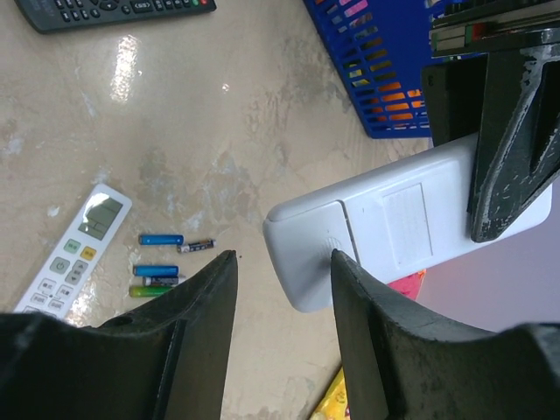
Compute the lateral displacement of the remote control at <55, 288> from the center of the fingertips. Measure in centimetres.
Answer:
19.0 to the left
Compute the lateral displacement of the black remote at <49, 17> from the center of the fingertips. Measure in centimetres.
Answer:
18.9 to the left
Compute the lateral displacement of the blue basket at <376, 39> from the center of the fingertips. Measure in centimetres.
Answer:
11.5 to the right
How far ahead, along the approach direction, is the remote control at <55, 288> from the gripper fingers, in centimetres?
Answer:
5.1
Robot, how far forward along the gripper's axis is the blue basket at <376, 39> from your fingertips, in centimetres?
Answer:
36.7
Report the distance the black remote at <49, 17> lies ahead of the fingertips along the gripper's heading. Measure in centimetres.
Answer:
21.4
